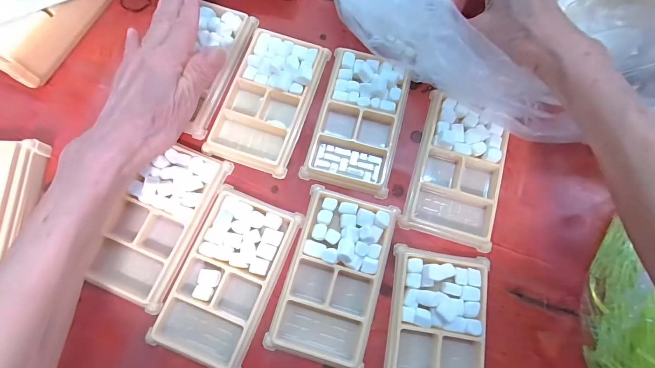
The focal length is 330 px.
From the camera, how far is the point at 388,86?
11.83 inches

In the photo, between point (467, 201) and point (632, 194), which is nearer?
point (632, 194)

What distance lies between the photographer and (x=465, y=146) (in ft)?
0.970

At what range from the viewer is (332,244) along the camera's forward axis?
0.892 feet

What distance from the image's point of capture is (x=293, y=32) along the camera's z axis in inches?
13.15

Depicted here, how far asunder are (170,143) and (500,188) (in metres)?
0.281

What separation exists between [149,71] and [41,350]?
19.1cm

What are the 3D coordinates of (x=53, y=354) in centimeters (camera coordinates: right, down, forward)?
(-16.8, 10.5, 20.1)

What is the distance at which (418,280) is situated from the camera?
0.265 m

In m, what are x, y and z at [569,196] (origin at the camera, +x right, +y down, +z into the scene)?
(0.218, 0.012, 0.294)

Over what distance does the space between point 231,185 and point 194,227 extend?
0.048 m

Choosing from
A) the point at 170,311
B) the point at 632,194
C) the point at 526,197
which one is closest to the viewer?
the point at 632,194

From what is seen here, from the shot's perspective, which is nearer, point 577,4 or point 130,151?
point 130,151

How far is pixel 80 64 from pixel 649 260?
0.491 meters

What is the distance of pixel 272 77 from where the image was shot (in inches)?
12.13

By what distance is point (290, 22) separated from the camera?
1.102ft

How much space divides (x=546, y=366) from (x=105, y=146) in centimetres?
36.9

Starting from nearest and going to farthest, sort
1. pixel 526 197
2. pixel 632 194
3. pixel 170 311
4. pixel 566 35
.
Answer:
1. pixel 632 194
2. pixel 566 35
3. pixel 170 311
4. pixel 526 197

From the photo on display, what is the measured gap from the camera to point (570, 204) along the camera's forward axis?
29.1cm

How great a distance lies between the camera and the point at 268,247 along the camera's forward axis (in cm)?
27.0

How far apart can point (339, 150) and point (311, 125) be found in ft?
0.116

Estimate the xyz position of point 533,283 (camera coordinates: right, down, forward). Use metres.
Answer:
(0.175, 0.084, 0.277)
